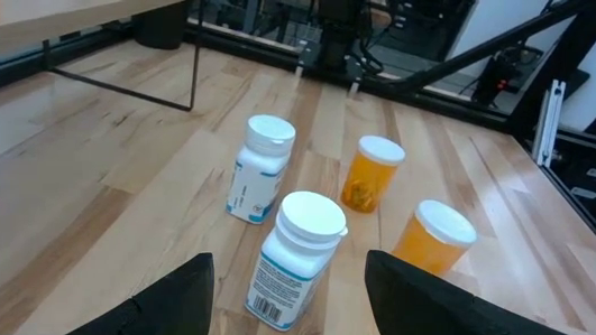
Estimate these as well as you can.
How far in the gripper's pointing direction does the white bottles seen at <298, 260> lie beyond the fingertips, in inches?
Approx. 3.5 in.
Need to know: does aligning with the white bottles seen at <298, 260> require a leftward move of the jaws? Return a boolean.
False
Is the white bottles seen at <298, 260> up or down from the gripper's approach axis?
Down.
